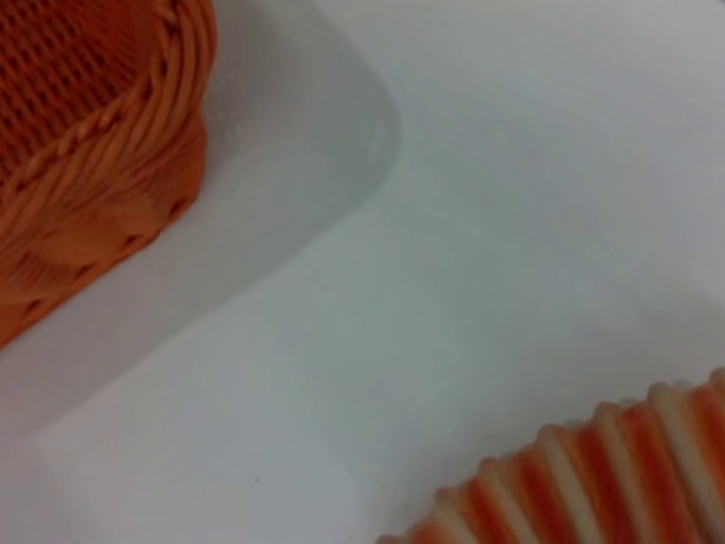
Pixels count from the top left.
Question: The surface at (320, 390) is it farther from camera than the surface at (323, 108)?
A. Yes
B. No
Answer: B

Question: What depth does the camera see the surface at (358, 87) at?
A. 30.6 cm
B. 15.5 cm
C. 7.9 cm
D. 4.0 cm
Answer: A

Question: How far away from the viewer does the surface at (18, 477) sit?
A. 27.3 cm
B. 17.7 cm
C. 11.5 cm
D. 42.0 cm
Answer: A

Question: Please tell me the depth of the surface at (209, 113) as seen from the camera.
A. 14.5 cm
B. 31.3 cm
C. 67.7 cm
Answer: B

